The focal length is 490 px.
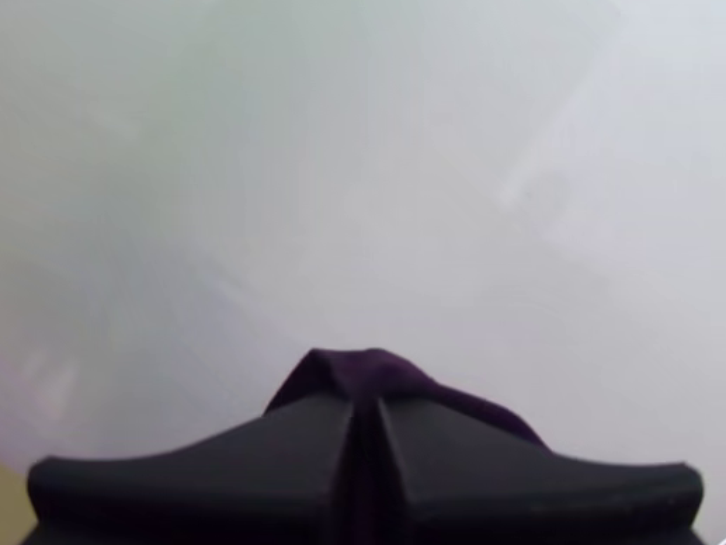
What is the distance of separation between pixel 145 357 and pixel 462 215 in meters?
0.349

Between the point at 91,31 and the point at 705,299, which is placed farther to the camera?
the point at 705,299

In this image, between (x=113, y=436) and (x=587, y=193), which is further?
(x=113, y=436)

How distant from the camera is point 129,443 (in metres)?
0.503

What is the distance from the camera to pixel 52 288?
0.426 m

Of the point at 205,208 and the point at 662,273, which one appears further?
the point at 662,273

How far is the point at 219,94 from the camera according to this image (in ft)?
1.243

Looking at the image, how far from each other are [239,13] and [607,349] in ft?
1.713

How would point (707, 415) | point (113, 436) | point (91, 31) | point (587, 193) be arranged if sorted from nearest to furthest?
point (91, 31) < point (587, 193) < point (113, 436) < point (707, 415)

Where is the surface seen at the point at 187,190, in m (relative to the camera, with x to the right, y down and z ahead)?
(-0.156, -0.073, 0.406)

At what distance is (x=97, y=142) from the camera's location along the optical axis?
381 mm

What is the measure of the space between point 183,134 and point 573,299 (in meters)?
0.420

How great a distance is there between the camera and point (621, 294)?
0.488m

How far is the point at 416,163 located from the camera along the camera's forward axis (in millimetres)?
417

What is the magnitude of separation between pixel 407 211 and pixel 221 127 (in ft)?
0.594

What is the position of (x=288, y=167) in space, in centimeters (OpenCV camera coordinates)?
(-6.4, -9.0, 40.8)

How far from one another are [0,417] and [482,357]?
604 mm

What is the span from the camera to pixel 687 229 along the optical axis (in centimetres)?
46.5

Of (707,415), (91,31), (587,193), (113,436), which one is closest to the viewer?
(91,31)

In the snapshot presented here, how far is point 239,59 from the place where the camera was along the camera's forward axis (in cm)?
36.9

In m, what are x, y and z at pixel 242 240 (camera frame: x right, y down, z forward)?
(-0.109, -0.028, 0.428)

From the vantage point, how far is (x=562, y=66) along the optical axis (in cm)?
39.2

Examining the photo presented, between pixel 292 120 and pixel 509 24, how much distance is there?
0.689 ft
